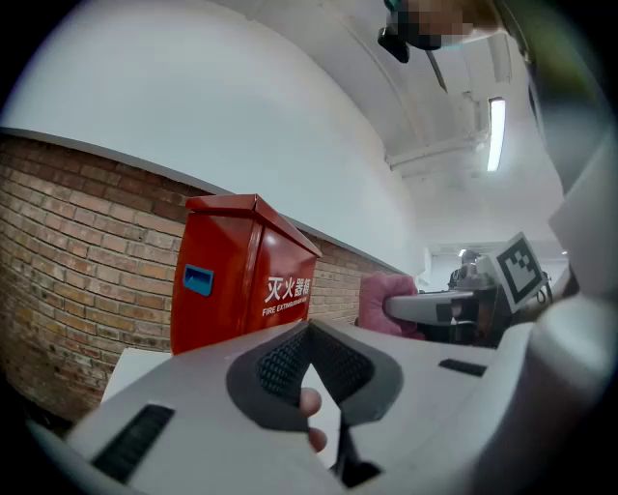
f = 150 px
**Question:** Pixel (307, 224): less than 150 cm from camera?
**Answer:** yep

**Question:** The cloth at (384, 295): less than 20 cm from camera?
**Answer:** yep

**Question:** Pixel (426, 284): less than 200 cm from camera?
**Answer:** nope

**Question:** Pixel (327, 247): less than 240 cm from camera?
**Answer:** yep

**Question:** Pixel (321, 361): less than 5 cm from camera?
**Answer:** nope

